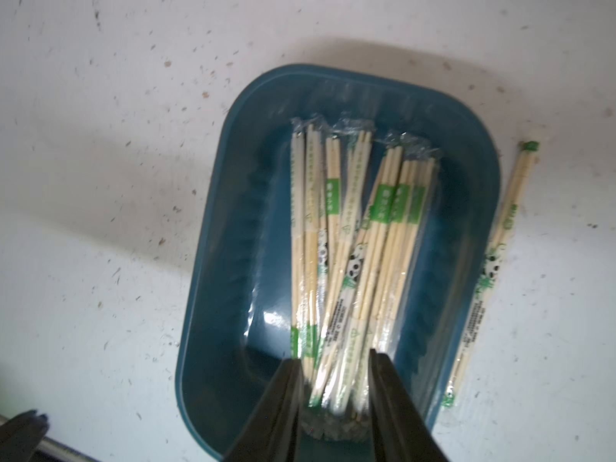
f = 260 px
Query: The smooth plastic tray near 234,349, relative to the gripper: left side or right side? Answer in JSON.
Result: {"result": "left"}
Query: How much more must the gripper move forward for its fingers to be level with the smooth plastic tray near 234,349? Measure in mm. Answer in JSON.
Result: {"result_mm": 95}
